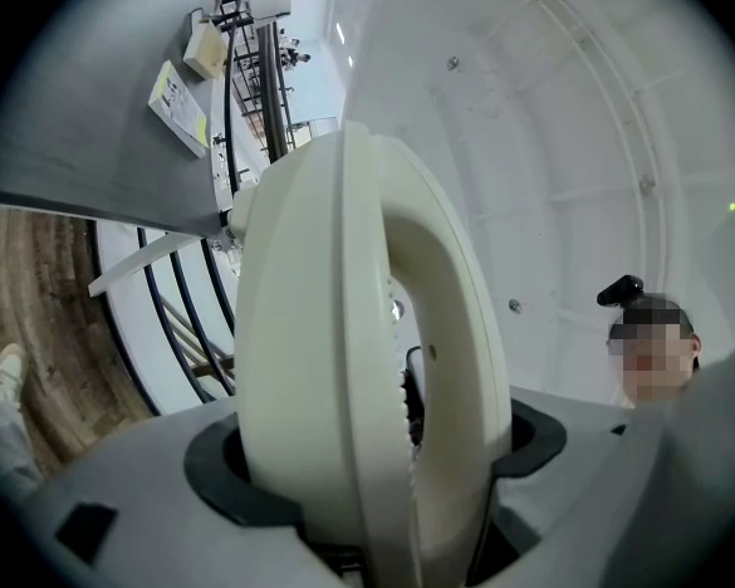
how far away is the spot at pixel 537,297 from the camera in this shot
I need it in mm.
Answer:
~2146 mm
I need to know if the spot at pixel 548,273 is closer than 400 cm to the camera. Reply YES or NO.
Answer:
YES
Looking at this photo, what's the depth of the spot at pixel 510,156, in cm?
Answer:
~190 cm
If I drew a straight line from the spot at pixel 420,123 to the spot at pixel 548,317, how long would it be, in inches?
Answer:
~178 in
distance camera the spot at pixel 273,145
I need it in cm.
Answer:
~61 cm
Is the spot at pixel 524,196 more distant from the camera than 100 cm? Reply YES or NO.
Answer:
YES
